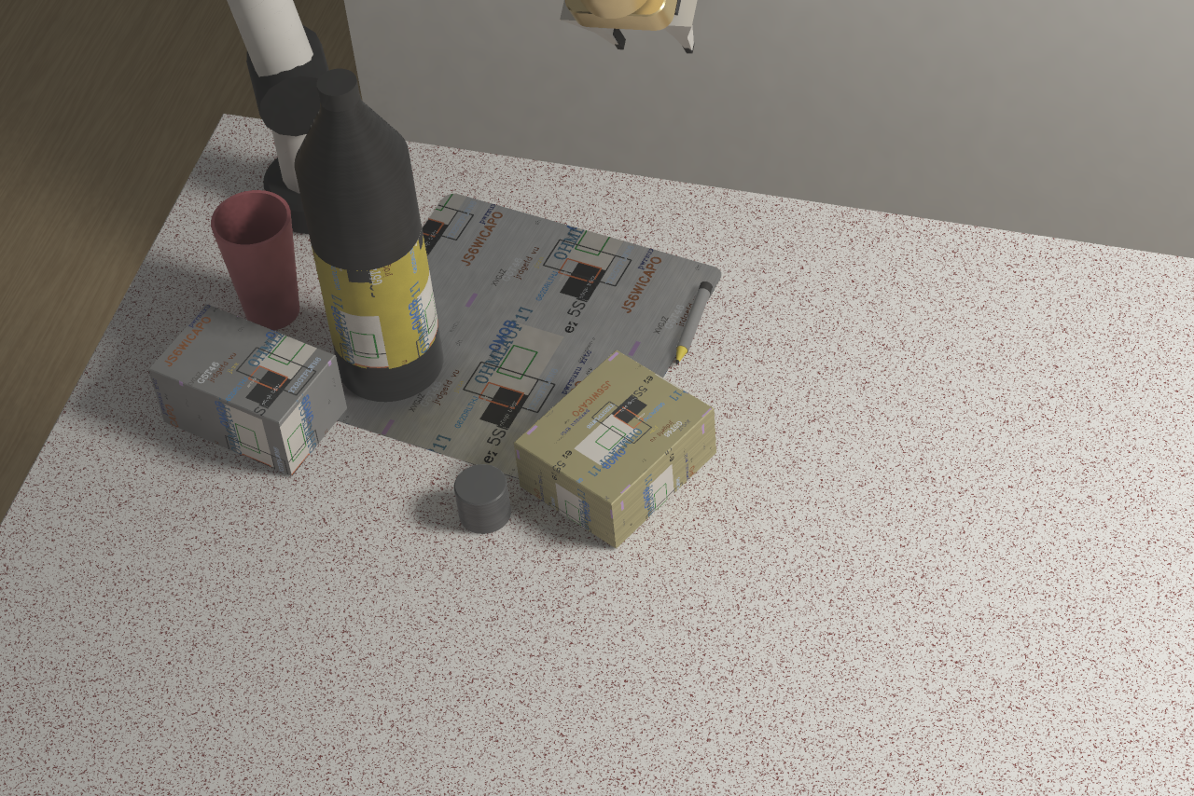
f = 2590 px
- the pen at (693, 320) → the cylinder at (482, 499) length: 0.9ft
- width across the cup at (259, 255): 0.2ft
- length of the box at (248, 389): 0.5ft
